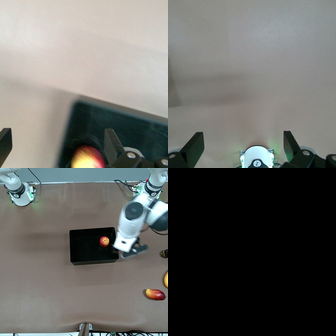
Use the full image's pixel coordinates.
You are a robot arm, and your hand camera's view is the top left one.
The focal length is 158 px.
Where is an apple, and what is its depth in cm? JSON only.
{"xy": [87, 160], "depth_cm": 34.4}
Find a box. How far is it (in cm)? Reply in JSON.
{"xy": [132, 125], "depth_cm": 38.5}
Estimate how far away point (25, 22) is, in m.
0.397
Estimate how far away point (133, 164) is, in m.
0.095
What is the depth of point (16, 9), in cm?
39.7
